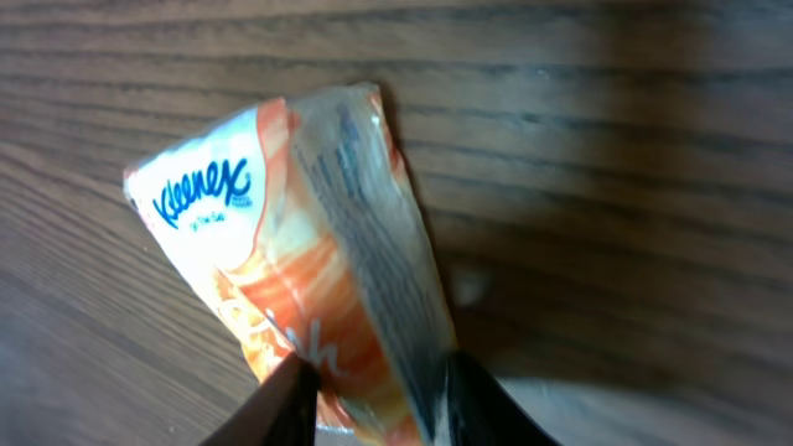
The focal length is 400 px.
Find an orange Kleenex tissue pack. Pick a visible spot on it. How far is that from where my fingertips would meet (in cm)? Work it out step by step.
Where the fingertips would meet: pixel (392, 368), depth ≈ 9.5 cm
Orange Kleenex tissue pack: pixel (274, 202), depth ≈ 7.2 cm
Ahead = object depth − fingertip depth = 7.2 − 9.5 = -2.3 cm
Right of the fingertips ≈ -2.1 cm
Down from the fingertips ≈ -3.8 cm
Straight-line distance = √(ahead² + right² + down²) = √((-2.3)² + (-2.1)² + (-3.8)²) = 4.9 cm
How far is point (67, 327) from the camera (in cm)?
19.1
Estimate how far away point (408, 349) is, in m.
0.082
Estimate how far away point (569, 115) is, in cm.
7.1
